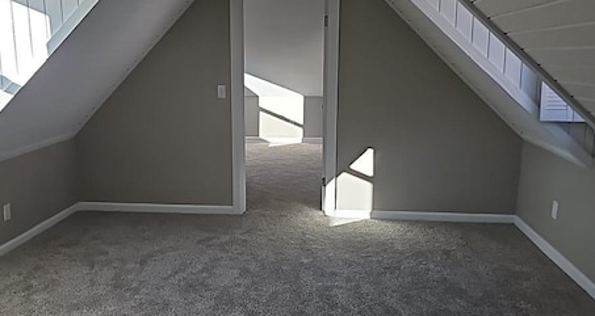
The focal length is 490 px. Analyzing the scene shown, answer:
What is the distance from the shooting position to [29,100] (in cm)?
265

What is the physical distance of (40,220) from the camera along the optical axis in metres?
3.47

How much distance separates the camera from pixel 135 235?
347 centimetres

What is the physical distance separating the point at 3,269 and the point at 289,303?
1730 millimetres

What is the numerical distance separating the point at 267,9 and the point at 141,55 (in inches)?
89.9

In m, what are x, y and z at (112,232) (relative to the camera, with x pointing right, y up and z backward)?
(-1.35, -0.55, -3.52)

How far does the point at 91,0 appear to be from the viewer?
7.73 ft

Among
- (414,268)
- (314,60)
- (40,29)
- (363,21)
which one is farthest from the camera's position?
(314,60)

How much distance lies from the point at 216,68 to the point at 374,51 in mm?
1209

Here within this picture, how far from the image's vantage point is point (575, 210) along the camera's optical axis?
2.89 m

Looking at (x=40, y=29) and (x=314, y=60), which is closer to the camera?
(x=40, y=29)

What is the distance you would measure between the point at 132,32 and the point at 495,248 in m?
2.79

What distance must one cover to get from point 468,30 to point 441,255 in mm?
1386

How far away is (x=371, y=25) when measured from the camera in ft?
11.9

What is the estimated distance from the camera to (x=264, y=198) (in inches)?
175

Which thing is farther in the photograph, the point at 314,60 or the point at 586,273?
the point at 314,60

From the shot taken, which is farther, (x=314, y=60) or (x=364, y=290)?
(x=314, y=60)

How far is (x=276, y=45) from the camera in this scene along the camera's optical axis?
21.1 feet

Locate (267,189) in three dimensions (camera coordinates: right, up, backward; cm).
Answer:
(-30, -31, -479)

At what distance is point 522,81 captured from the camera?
9.41 feet

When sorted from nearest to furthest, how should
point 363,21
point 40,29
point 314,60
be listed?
1. point 40,29
2. point 363,21
3. point 314,60

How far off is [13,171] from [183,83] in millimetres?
1358

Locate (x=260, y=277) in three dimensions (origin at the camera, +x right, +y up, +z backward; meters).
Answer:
(-0.21, -0.68, -2.81)
